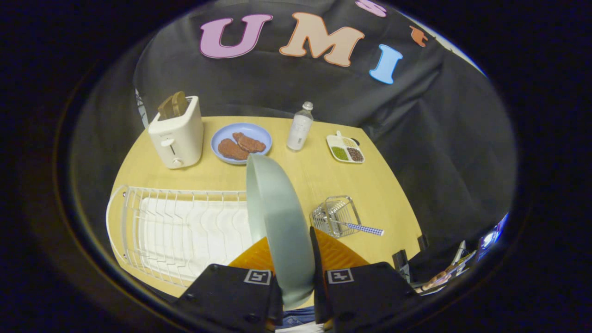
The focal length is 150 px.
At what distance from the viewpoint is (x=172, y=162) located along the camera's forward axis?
30.9 centimetres

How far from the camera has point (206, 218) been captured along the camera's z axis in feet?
0.93

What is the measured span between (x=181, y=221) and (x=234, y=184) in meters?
0.19

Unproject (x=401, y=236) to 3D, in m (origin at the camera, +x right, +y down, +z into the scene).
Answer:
(0.374, 0.268, 0.413)

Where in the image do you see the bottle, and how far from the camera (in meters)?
(299, 127), 0.456 meters

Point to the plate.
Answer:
(278, 217)

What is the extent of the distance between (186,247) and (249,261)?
11.10 inches

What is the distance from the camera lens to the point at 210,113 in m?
0.66

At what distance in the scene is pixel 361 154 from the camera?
63.7 cm

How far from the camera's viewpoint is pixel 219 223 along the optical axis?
0.29 meters

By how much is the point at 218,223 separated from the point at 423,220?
1.31m

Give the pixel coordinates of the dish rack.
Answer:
(175, 231)

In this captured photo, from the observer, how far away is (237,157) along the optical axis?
0.42 meters

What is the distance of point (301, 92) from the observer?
2.272 ft

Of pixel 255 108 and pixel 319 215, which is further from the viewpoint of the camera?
pixel 255 108

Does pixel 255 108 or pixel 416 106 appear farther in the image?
pixel 416 106

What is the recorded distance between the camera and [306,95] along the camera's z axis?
2.352 feet

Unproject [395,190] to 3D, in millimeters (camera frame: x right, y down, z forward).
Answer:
(422, 91, 565)

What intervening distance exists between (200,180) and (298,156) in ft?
1.11

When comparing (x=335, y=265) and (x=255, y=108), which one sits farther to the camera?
(x=255, y=108)

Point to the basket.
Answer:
(335,215)
